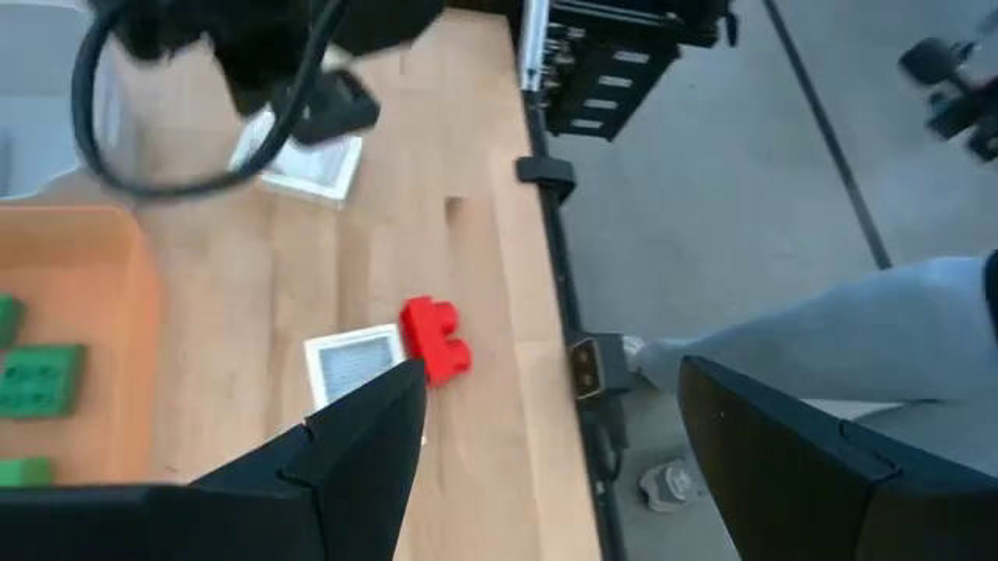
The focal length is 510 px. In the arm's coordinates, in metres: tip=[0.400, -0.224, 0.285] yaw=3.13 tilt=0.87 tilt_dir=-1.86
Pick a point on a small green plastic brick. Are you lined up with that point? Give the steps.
Small green plastic brick: pixel (39, 374)
Where the gripper would land if it went straight down: (392, 494)
Error right in the picture ≈ -0.219 m
Error up in the picture ≈ 0.059 m
Picture right, in the arm's axes = (cos(yaw), sin(yaw)) = (cos(3.13), sin(3.13)) = (-1.000, 0.012)
Picture up, in the arm's axes = (-sin(yaw), cos(yaw)) = (-0.012, -1.000)
Move = error right × picture right + error up × picture up = -0.219 × (-1.000, 0.012) + 0.059 × (-0.012, -1.000) = (0.218, -0.062) m
Target = tip + move = (0.400, -0.224) + (0.218, -0.062) = (0.618, -0.286) m
Length of the move = √(0.218² + (-0.062)²) = 0.227 m
Lined up (within 0.02 m)? 0.227 ≥ 0.02, so no
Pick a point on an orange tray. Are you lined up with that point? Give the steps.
Orange tray: pixel (78, 271)
Where the gripper would land if it went straight down: (392, 494)
Error right in the picture ≈ -0.231 m
Error up in the picture ≈ 0.137 m
Picture right, in the arm's axes = (cos(yaw), sin(yaw)) = (cos(3.13), sin(3.13)) = (-1.000, 0.012)
Picture up, in the arm's axes = (-sin(yaw), cos(yaw)) = (-0.012, -1.000)
Move = error right × picture right + error up × picture up = -0.231 × (-1.000, 0.012) + 0.137 × (-0.012, -1.000) = (0.229, -0.140) m
Target = tip + move = (0.400, -0.224) + (0.229, -0.140) = (0.629, -0.364) m
Length of the move = √(0.229² + (-0.140)²) = 0.268 m
Lined up (within 0.02 m)? 0.268 ≥ 0.02, so no
